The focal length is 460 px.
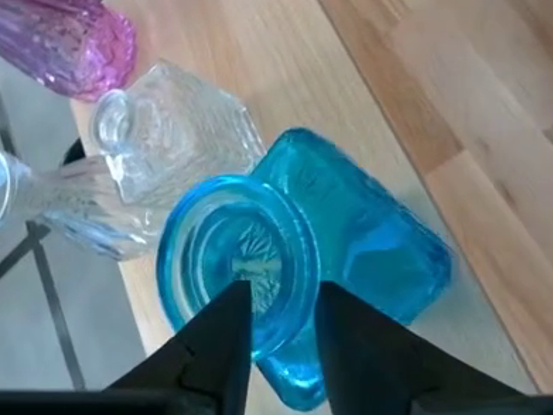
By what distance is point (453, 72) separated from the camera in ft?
1.17

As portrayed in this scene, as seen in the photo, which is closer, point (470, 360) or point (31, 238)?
point (470, 360)

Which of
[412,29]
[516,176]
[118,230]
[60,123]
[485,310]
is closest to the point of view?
[485,310]

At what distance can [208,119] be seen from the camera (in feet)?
0.70

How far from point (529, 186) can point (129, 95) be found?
26.8 cm

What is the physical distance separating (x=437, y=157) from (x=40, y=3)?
28.9 cm

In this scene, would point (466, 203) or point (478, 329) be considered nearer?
point (478, 329)

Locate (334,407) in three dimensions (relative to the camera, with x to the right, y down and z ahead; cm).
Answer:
(1.1, 3.8, 8.6)

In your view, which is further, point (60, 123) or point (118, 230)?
point (60, 123)

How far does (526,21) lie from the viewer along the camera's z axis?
33.5 cm

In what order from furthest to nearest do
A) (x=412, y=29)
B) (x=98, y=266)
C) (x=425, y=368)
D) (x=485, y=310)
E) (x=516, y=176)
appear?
1. (x=98, y=266)
2. (x=412, y=29)
3. (x=516, y=176)
4. (x=485, y=310)
5. (x=425, y=368)

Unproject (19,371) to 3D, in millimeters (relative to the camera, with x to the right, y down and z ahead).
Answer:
(-1138, 724, 1922)

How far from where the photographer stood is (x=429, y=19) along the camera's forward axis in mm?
369

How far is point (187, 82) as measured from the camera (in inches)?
8.37

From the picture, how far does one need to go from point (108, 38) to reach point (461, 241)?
283 mm

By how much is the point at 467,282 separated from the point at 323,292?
12.4cm

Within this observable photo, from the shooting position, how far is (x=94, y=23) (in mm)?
295

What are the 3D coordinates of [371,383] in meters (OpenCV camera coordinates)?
(0.014, 0.027, 0.070)

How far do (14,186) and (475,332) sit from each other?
0.21 meters

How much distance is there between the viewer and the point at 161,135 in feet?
0.65

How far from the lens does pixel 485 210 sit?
0.33 meters

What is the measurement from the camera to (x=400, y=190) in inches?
8.54

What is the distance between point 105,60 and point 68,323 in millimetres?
1763
